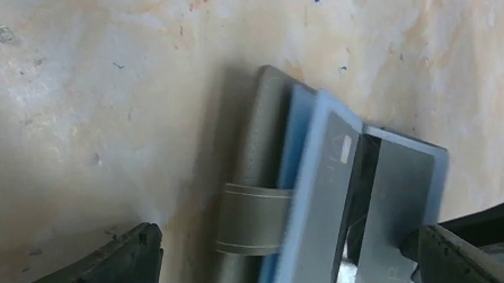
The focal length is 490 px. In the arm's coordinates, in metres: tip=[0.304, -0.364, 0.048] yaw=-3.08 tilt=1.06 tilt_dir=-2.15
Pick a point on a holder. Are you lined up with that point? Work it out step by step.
Holder: at (255, 220)
Spot straight below the gripper: (252, 229)
Error right in the picture: about 0.001 m
Error up in the picture: about 0.003 m
Picture right, in the arm's axes = (cos(yaw), sin(yaw)) = (cos(-3.08), sin(-3.08)) = (-0.998, -0.062)
Picture up, in the arm's axes = (-sin(yaw), cos(yaw)) = (0.062, -0.998)
Move = error right * picture right + error up * picture up = 0.001 * (-0.998, -0.062) + 0.003 * (0.062, -0.998) = (-0.001, -0.003) m
New position = tip + move = (0.304, -0.364) + (-0.001, -0.003) = (0.303, -0.367) m
Distance to move = sqrt((-0.001)^2 + (-0.003)^2) = 0.003 m
Lined up (within 0.02 m)? 0.003 < 0.02, so yes
